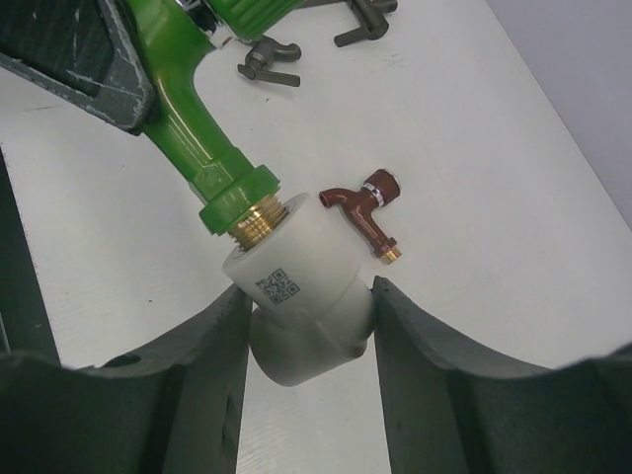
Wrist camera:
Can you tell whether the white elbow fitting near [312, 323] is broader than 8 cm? no
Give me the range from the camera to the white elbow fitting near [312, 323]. 12.1 cm
